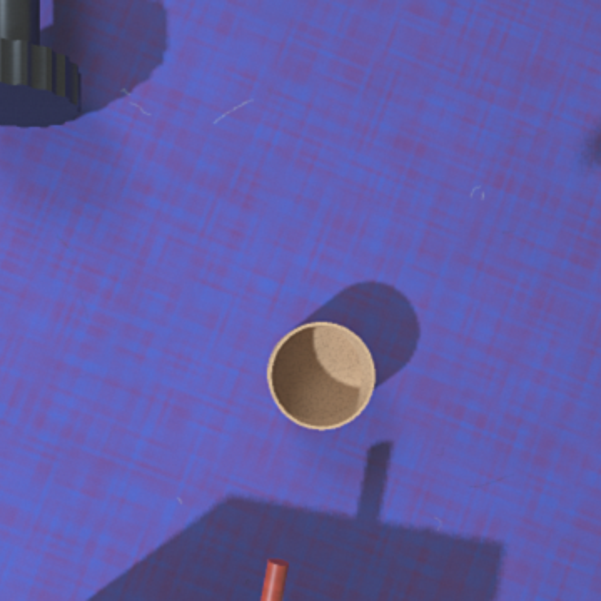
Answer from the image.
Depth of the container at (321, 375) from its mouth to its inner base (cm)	1.9
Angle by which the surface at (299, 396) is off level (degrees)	0
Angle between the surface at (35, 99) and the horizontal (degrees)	90
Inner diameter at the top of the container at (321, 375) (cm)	3.7
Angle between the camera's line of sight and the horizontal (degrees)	84
